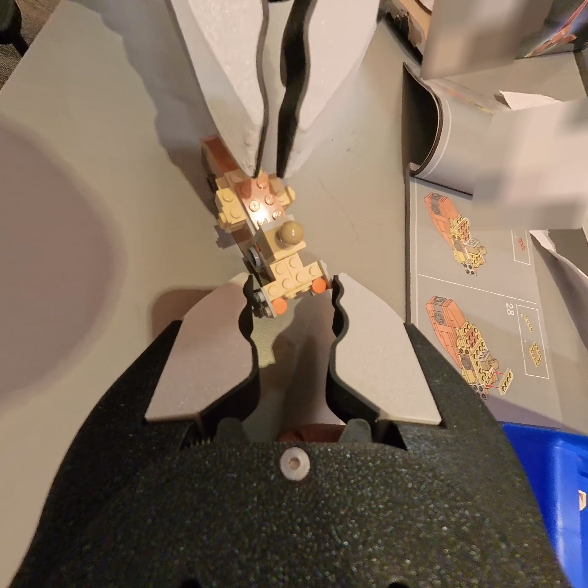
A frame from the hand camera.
Q1. What distance separates the spot at [408, 157] from the camera?
A1. Depth: 22.0 centimeters.

Q2. I want to know how far the spot at [515, 392] is from the camera.
A2. Roughly 17.8 centimeters.

Q3. What depth does the camera see the spot at [163, 286] at?
A3. Roughly 14.1 centimeters.

Q4. How far is the spot at [50, 78] from me, looking through this camera?
A4. Maybe 15.7 centimeters.

